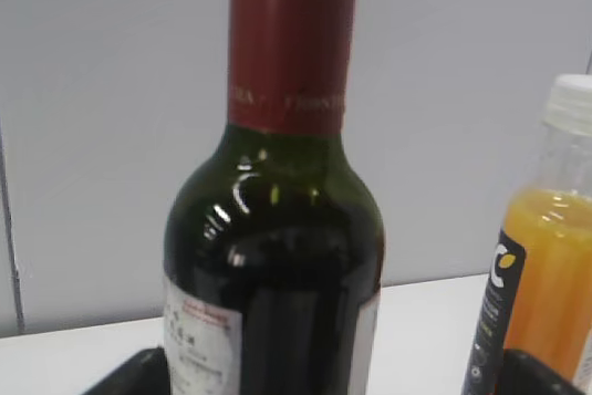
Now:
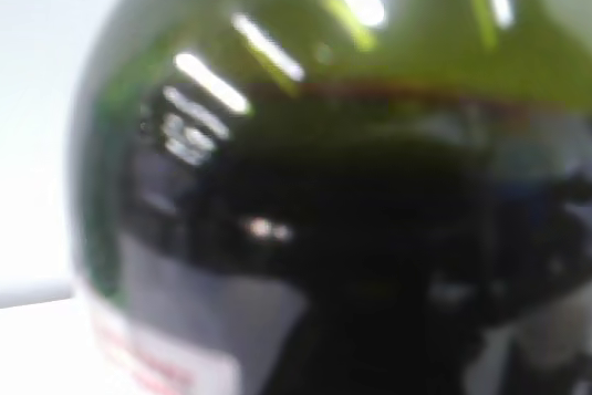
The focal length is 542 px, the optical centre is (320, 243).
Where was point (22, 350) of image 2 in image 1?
[62, 360]
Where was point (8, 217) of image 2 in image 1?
[52, 252]
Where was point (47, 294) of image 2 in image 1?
[78, 316]
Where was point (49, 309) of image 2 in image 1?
[81, 328]
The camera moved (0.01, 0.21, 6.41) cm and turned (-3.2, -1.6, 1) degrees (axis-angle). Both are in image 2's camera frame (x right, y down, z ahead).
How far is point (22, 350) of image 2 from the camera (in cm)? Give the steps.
In image 1: (62, 360)
Lens distortion: small
Corrected for the turn = (62, 360) rotated by (3.2, 1.6, -1) degrees = (85, 332)
Shift in x = 85 - 22 = 63 px
Pixels from centre = 85 - 320 = -235 px
Depth = (focal length * move right - pixels from centre * move ahead) / shift = (542 * 0.01 - (-235) * 6.41) / 63 = (5.42 - (-1506.35)) / 63 = 1511.77 / 63 = 24.0 cm
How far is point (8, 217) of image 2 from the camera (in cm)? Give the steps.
In image 1: (52, 252)
Lens distortion: small
Corrected for the turn = (52, 252) rotated by (3.2, 1.6, -1) degrees = (70, 226)
Shift in x = 70 - 8 = 62 px
Pixels from centre = 70 - 320 = -250 px
Depth = (focal length * move right - pixels from centre * move ahead) / shift = (542 * 0.01 - (-250) * 6.41) / 62 = (5.42 - (-1602.5)) / 62 = 1607.92 / 62 = 25.9 cm
